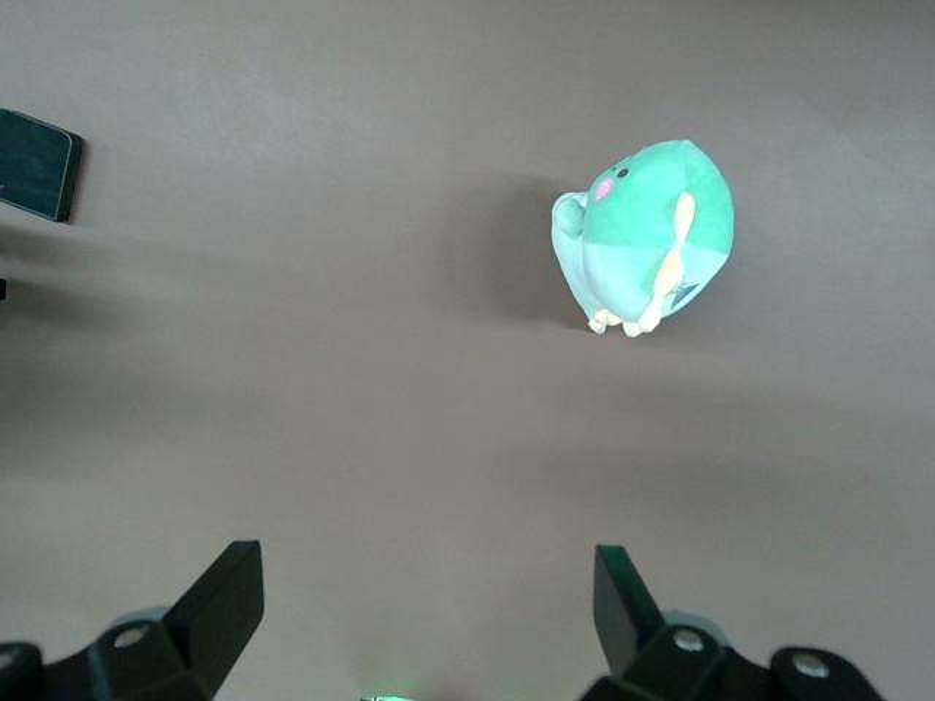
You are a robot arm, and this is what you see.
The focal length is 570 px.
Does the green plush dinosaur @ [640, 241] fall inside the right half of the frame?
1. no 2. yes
2

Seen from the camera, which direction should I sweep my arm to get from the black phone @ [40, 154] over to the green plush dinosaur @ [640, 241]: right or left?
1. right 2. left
1

